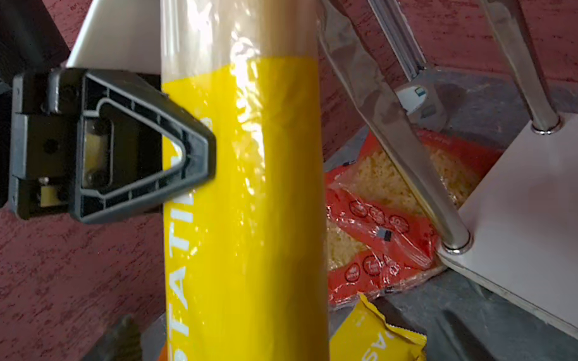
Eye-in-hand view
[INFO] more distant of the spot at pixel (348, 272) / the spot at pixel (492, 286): the spot at pixel (348, 272)
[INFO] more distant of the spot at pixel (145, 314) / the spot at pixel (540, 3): the spot at pixel (145, 314)
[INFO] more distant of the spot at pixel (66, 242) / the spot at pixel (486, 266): the spot at pixel (66, 242)
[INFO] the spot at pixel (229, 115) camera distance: 13 cm
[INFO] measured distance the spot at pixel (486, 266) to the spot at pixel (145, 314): 61 cm
